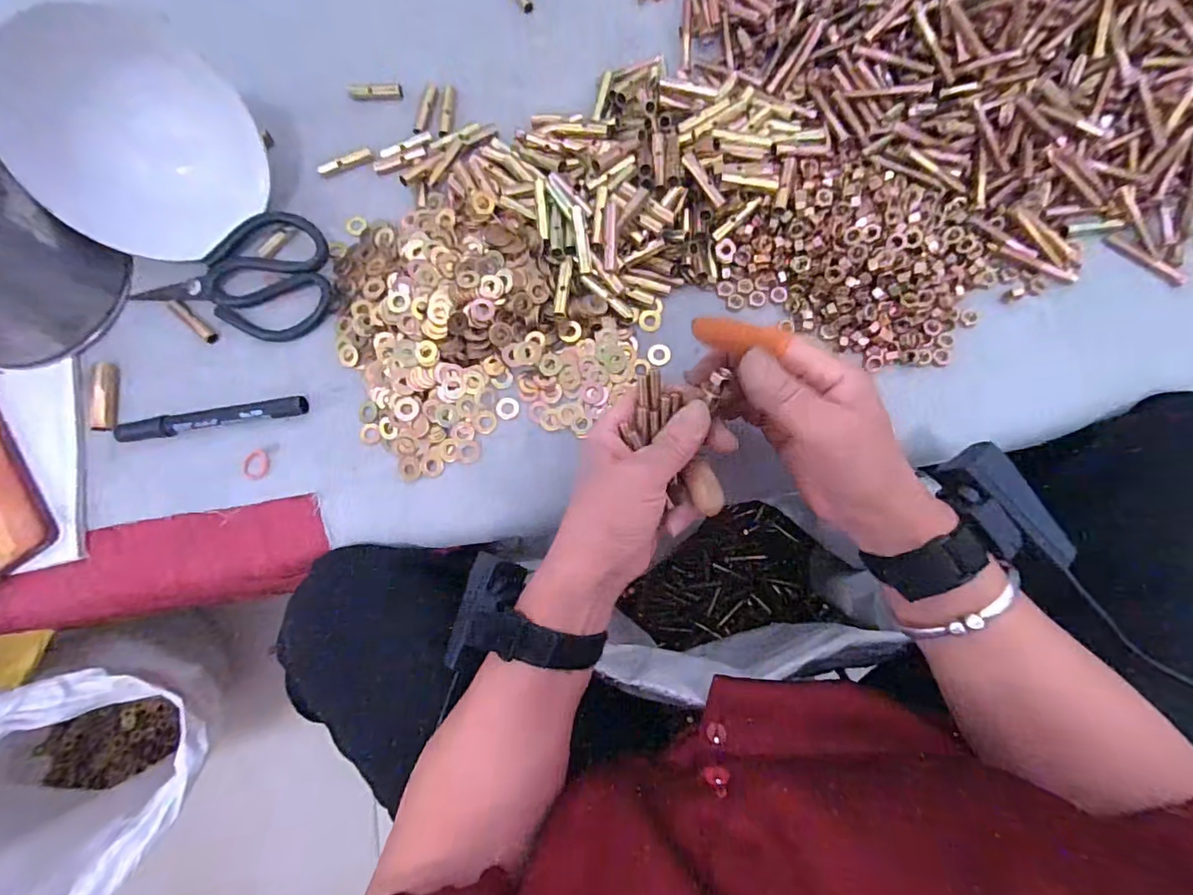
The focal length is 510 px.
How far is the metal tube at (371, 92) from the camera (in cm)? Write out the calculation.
Edges: (347, 93), (403, 91)
True span ≈ 4.7 cm
Apparent span = √((403 - 347)² + (93 - 91)²) = 56 px
Depth = focal length × true span / apparent span = 510 × 4.7 / 56 = 42.8 cm
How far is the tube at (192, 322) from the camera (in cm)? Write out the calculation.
Edges: (171, 301), (216, 342)
True span ≈ 4.8 cm
Apparent span = √((216 - 171)² + (342 - 301)²) = 61 px
Depth = focal length × true span / apparent span = 510 × 4.8 / 61 = 40.1 cm
